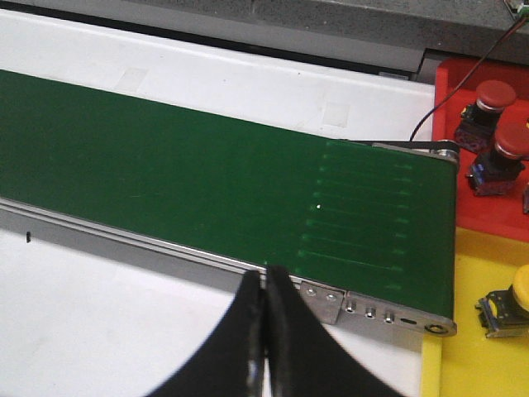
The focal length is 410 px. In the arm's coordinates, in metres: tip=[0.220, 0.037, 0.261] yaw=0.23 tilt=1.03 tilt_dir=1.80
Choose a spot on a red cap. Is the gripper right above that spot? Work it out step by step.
Red cap: at (497, 94)
Spot straight below the gripper: below the picture
Gap right in the picture ≈ 0.230 m
Gap up in the picture ≈ 0.281 m
Picture right, in the arm's axes = (cos(yaw), sin(yaw)) = (cos(0.23), sin(0.23)) = (0.974, 0.228)
Picture up, in the arm's axes = (-sin(yaw), cos(yaw)) = (-0.228, 0.974)
Move = gap right × picture right + gap up × picture up = 0.230 × (0.974, 0.228) + 0.281 × (-0.228, 0.974) = (0.160, 0.326) m
Target = tip + move = (0.220, 0.037) + (0.160, 0.326) = (0.380, 0.363) m
Distance to move = √(0.160² + 0.326²) = 0.363 m
Lined up (within 0.02 m)? 0.363 ≥ 0.02, so no
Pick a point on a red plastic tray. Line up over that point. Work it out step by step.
Red plastic tray: at (497, 215)
Spot straight below the gripper: below the picture
Gap right in the picture ≈ 0.230 m
Gap up in the picture ≈ 0.189 m
Picture right, in the arm's axes = (cos(yaw), sin(yaw)) = (cos(0.23), sin(0.23)) = (0.974, 0.228)
Picture up, in the arm's axes = (-sin(yaw), cos(yaw)) = (-0.228, 0.974)
Move = gap right × picture right + gap up × picture up = 0.230 × (0.974, 0.228) + 0.189 × (-0.228, 0.974) = (0.181, 0.237) m
Target = tip + move = (0.220, 0.037) + (0.181, 0.237) = (0.401, 0.274) m
Distance to move = √(0.181² + 0.237²) = 0.298 m
Lined up before moving (within 0.02 m)? 0.298 ≥ 0.02, so no
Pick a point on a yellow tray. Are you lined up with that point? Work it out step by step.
Yellow tray: at (467, 364)
Spot straight below the gripper: below the picture
Gap right in the picture ≈ 0.158 m
Gap up in the picture ≈ 0.048 m
Picture right, in the arm's axes = (cos(yaw), sin(yaw)) = (cos(0.23), sin(0.23)) = (0.974, 0.228)
Picture up, in the arm's axes = (-sin(yaw), cos(yaw)) = (-0.228, 0.974)
Move = gap right × picture right + gap up × picture up = 0.158 × (0.974, 0.228) + 0.048 × (-0.228, 0.974) = (0.143, 0.083) m
Target = tip + move = (0.220, 0.037) + (0.143, 0.083) = (0.363, 0.120) m
Distance to move = √(0.143² + 0.083²) = 0.165 m
Lined up (within 0.02 m)? 0.165 ≥ 0.02, so no
